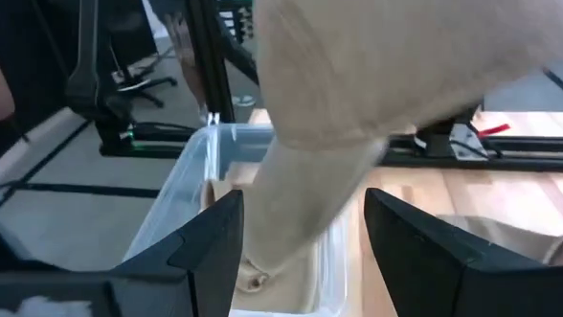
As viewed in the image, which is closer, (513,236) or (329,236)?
(329,236)

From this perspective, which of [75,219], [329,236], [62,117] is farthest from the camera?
[62,117]

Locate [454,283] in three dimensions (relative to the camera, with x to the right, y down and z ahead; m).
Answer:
(0.034, 0.025, 0.062)

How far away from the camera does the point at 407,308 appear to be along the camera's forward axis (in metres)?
0.080

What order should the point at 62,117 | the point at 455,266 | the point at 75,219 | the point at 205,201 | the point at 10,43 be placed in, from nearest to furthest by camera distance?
the point at 455,266
the point at 205,201
the point at 75,219
the point at 10,43
the point at 62,117

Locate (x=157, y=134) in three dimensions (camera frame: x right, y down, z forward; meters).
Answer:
(-0.260, -0.050, 0.652)

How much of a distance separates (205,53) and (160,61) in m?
3.079

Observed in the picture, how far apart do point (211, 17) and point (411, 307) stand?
1.431 ft

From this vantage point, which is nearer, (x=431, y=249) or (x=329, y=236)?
(x=431, y=249)

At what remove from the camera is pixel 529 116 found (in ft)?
2.026

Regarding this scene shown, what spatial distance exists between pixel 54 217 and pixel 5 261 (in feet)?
3.870

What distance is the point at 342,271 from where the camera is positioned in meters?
0.244

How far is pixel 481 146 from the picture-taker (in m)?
0.527

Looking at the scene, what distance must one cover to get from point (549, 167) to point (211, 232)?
24.38 inches

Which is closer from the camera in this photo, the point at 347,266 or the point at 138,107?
the point at 347,266

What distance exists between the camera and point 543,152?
20.63 inches

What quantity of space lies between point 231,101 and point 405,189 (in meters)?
0.318

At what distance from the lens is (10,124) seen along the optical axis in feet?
7.012

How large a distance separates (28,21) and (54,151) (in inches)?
36.20

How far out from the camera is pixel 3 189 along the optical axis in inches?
74.57

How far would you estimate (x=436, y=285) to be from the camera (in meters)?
0.067

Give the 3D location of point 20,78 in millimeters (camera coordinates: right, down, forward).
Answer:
(-1827, -564, 2148)

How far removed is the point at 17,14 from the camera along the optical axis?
2057mm
